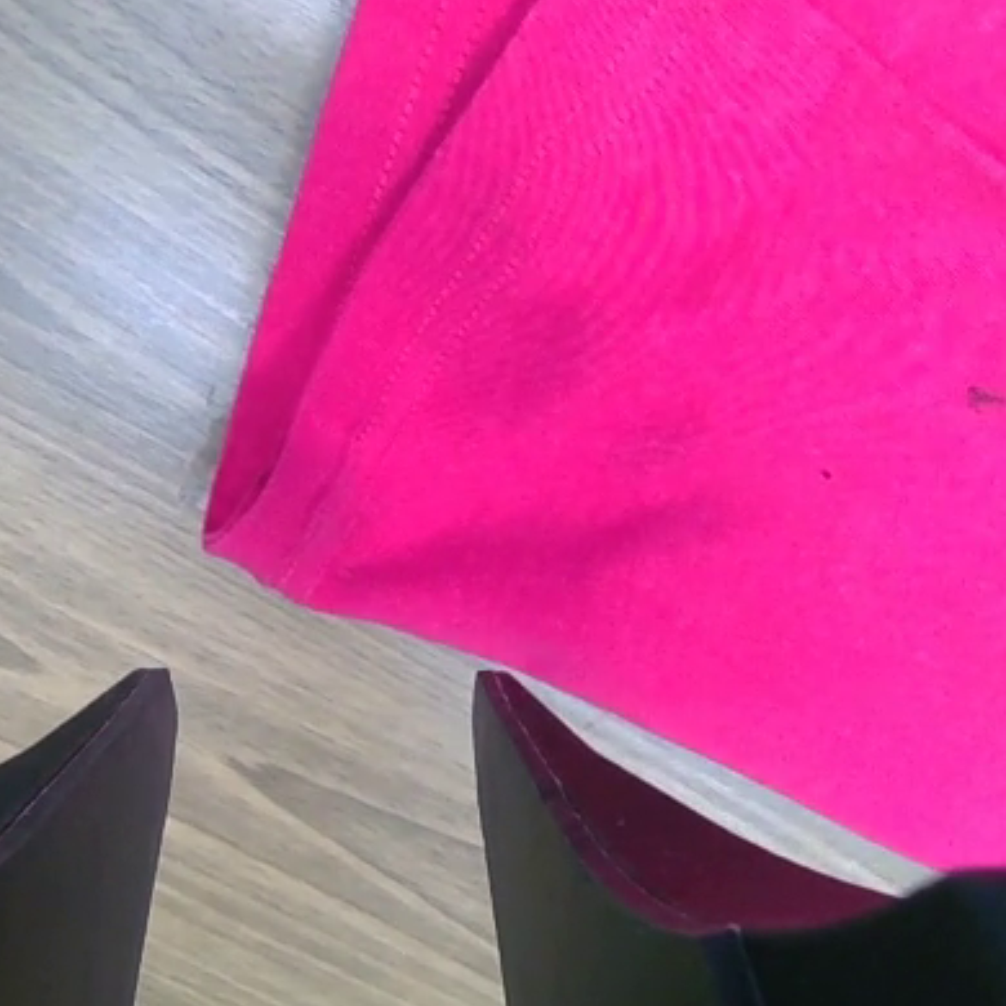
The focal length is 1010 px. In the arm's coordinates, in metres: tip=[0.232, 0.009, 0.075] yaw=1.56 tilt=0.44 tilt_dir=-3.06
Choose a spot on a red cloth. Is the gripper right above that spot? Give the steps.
Red cloth: pixel (720, 339)
Where the gripper would land: (345, 534)
Error right in the picture ≈ 0.070 m
Error up in the picture ≈ 0.040 m
Picture right, in the arm's axes = (cos(yaw), sin(yaw)) = (cos(1.56), sin(1.56)) = (0.011, 1.000)
Picture up, in the arm's axes = (-sin(yaw), cos(yaw)) = (-1.000, 0.011)
Move = error right × picture right + error up × picture up = 0.070 × (0.011, 1.000) + 0.040 × (-1.000, 0.011) = (-0.039, 0.070) m
Target = tip + move = (0.232, 0.009) + (-0.039, 0.070) = (0.193, 0.079) m
Length of the move = √((-0.039)² + 0.070²) = 0.080 m
Lined up (within 0.02 m)? 0.080 ≥ 0.02, so no
